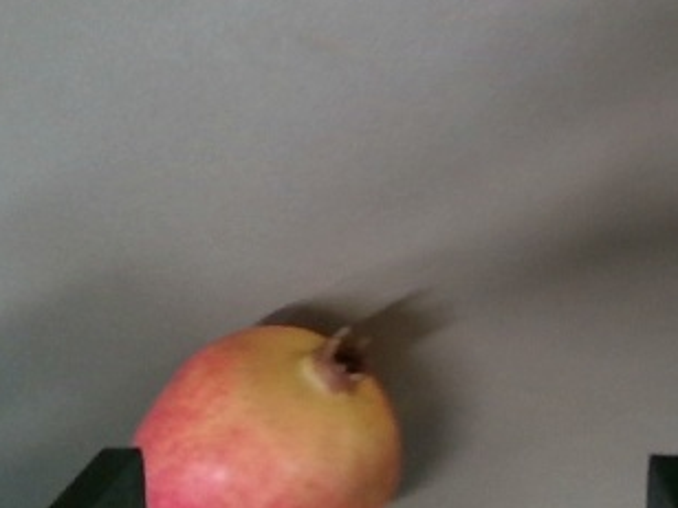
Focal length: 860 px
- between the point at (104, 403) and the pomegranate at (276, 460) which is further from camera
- The point at (104, 403).
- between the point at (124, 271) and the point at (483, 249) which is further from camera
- The point at (124, 271).
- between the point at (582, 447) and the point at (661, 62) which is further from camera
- The point at (582, 447).
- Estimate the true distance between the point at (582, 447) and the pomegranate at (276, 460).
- 100 mm.
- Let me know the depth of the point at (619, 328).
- 257 mm.
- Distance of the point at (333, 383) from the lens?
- 253 mm.
